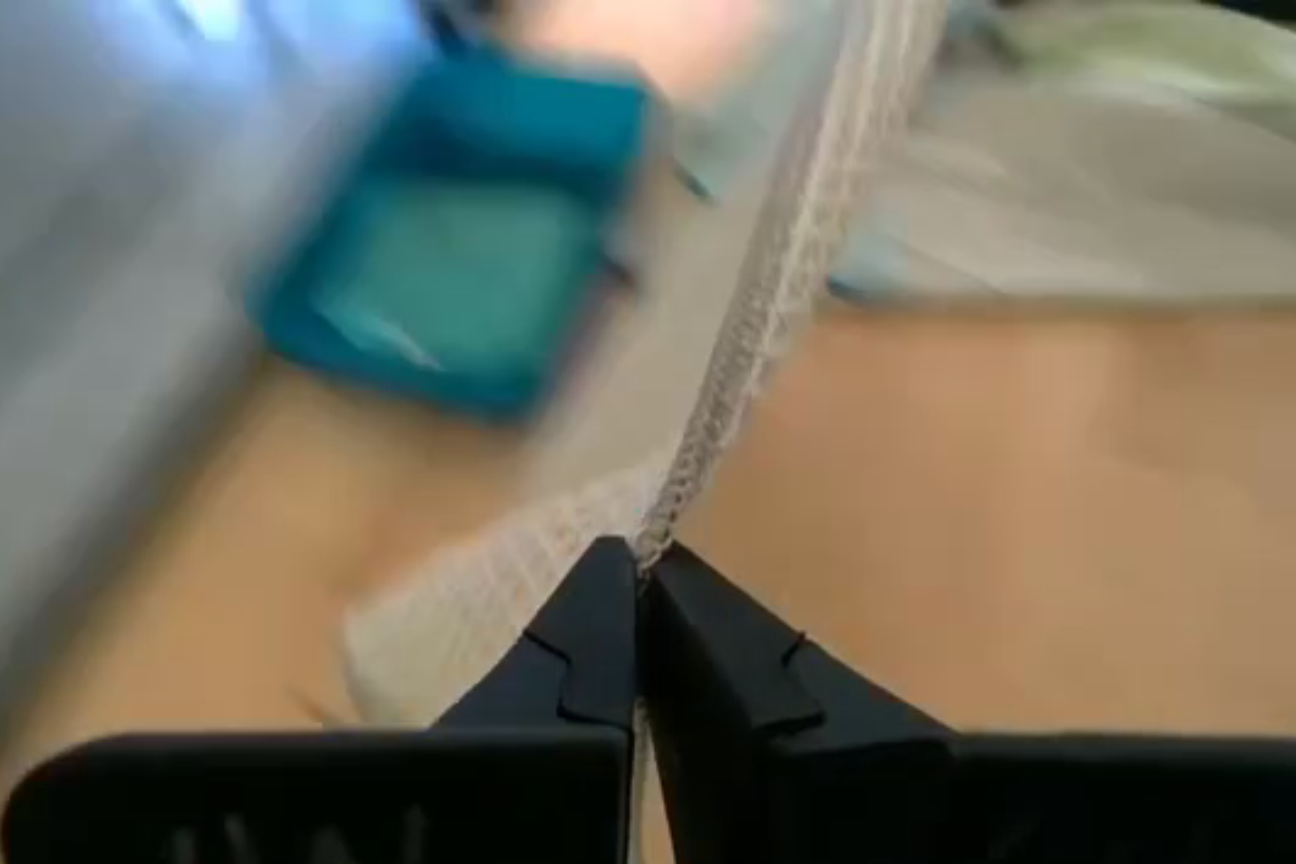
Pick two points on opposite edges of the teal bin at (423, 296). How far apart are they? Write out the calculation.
Physical size ≈ 18.6 cm
Edge pixels: (345, 181), (605, 267)
Apparent size = √((605 - 345)² + (267 - 181)²) = 274 px
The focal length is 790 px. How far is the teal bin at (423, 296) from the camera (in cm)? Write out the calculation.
Depth = focal length · physical size / apparent size = 790 · 18.6 / 274 = 53.6 cm
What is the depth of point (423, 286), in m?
0.495
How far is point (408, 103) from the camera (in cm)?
56.8
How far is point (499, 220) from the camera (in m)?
0.517
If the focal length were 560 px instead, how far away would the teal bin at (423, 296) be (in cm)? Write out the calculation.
Depth = focal length · physical size / apparent size = 560 · 18.6 / 274 = 38.0 cm
